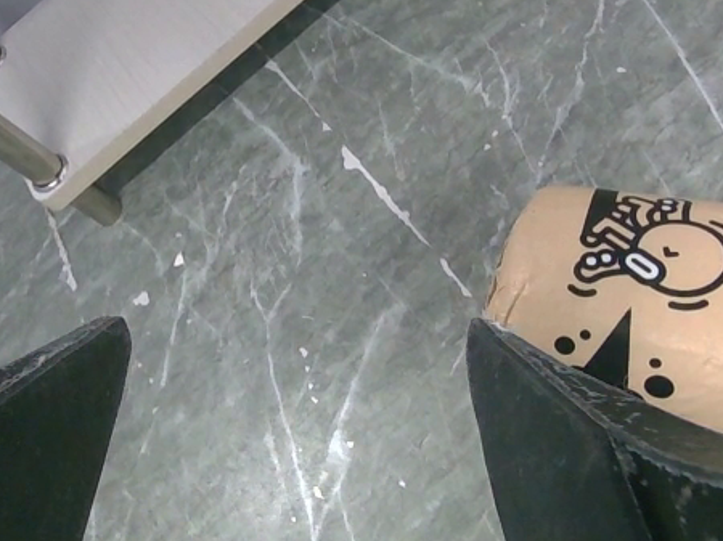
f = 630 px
Q: Camera distance of the surface at column 63, row 533?
A: Depth: 0.104 meters.
Q: Give the 3D distance separating the surface at column 608, row 185 and the surface at column 600, row 175.
A: Somewhere around 0.008 meters.
Q: What is the depth value of the surface at column 600, row 175?
A: 0.374 meters from the camera.
Q: how about the surface at column 436, row 350, is it farther than 0.3 meters from the camera
Return a boolean.
A: True
Q: Could you check if the surface at column 389, row 431 is closer to the camera than 0.21 meters? Return a boolean.
A: False
Q: What is the distance between the camera and the surface at column 399, row 315?
A: I'd say 0.379 meters.
Q: Checking: how far is the surface at column 608, row 185 from my camera right now?
A: Approximately 0.371 meters.
Q: What's the distance from my viewpoint to the surface at column 585, row 68?
A: Around 0.404 meters.
